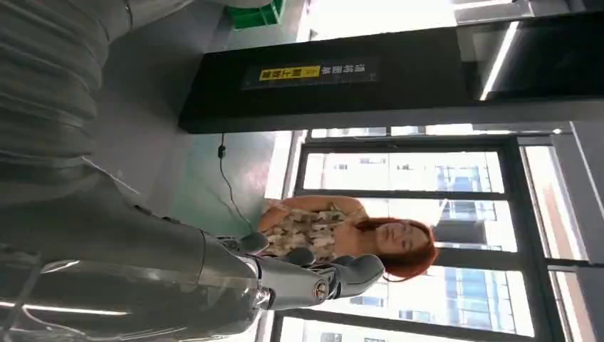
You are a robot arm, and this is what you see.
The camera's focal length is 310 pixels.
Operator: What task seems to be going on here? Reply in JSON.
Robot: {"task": "unclear", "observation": "a robot hand is extended with a person standing nearby, and no object is clearly being held"}
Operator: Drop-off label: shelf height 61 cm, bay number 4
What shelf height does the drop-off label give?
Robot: 61 cm
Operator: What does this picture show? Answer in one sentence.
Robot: A sideways view past a grey robot hand and arm shows a person with reddish hair standing in front of large windows, near a tall black panel.
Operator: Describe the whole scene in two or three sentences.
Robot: The image is turned on its side and shows an indoor space with a grey floor and large dark-framed windows, with buildings visible outside. A person with reddish hair and a patterned top stands by the windows, near a tall black stand with a screen and a yellow and white label. A grey robotic hand and arm fill much of the near part of the view.
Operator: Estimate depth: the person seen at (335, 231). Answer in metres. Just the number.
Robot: 1.164
